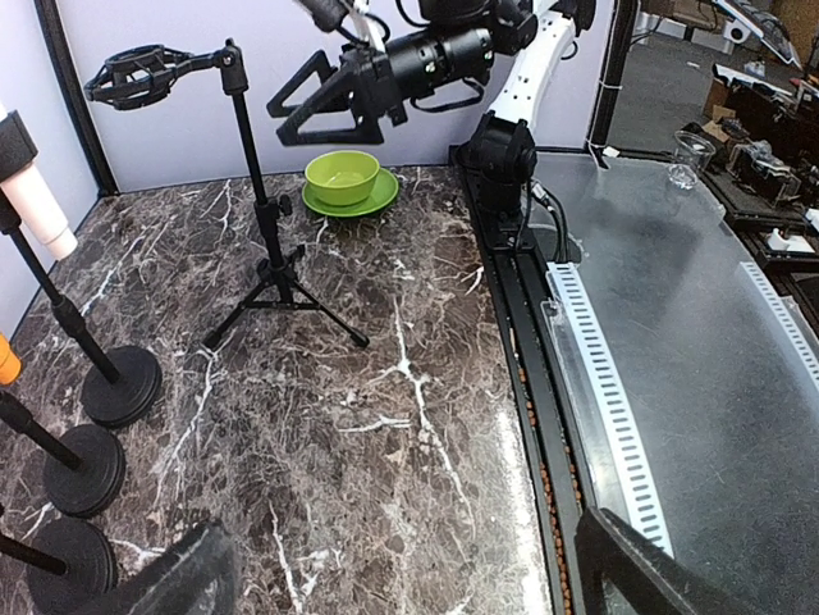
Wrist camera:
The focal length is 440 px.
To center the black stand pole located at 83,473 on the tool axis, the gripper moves 32.8 cm left and 20.9 cm down.
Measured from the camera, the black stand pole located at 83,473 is 35.0 cm away.
